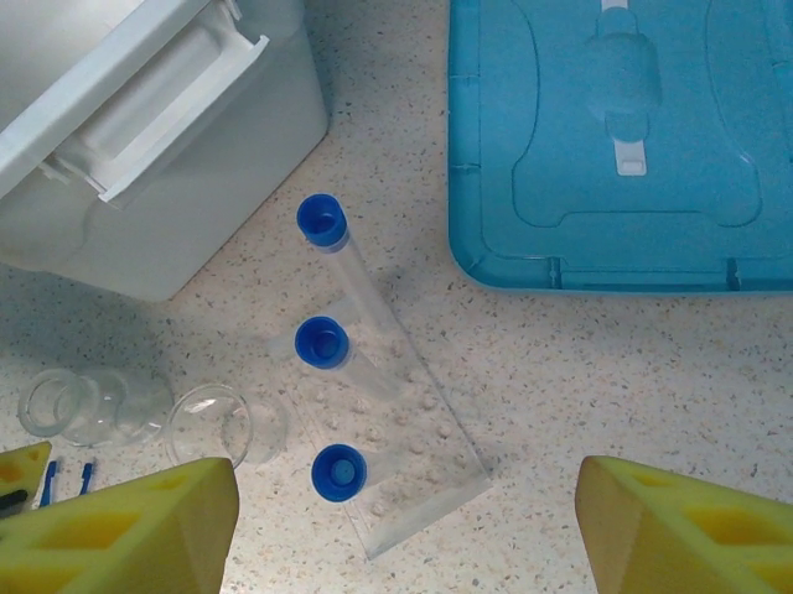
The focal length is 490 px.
Would a small pan to the left move the white bin at (x=155, y=116) closer to the edge of the picture?
A. yes
B. no

B.

From the middle of the image, which direction, right or left, should a sideways sweep go so that it meets the lid at (x=621, y=129) on its way to the border?
A. left
B. right

B.

